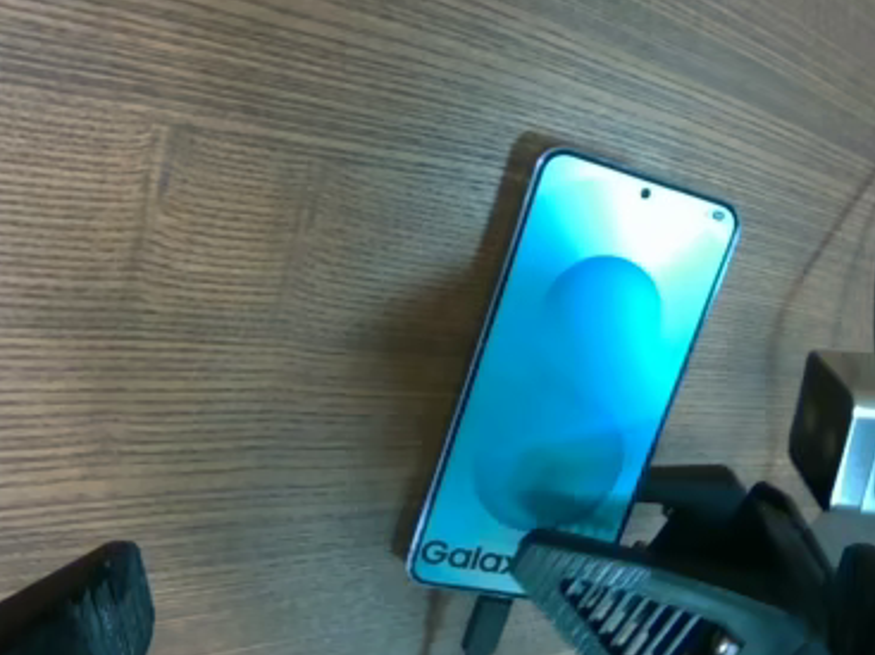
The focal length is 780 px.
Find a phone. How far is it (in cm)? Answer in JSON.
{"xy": [623, 241], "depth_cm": 23.5}
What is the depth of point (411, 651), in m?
0.270
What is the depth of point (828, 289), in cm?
33.9
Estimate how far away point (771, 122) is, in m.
0.279
